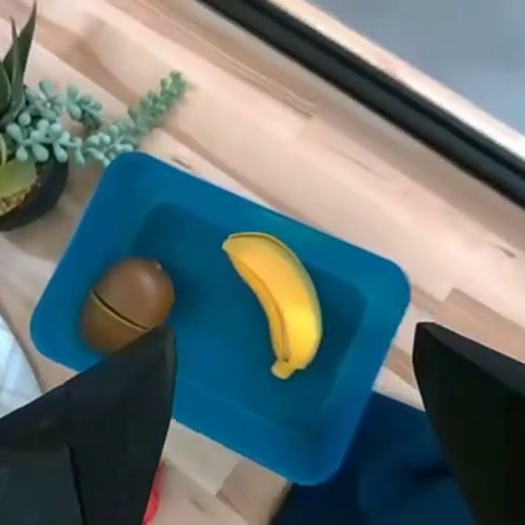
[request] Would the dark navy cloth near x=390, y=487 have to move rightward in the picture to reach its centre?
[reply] no
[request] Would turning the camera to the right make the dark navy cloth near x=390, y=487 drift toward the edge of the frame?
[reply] no
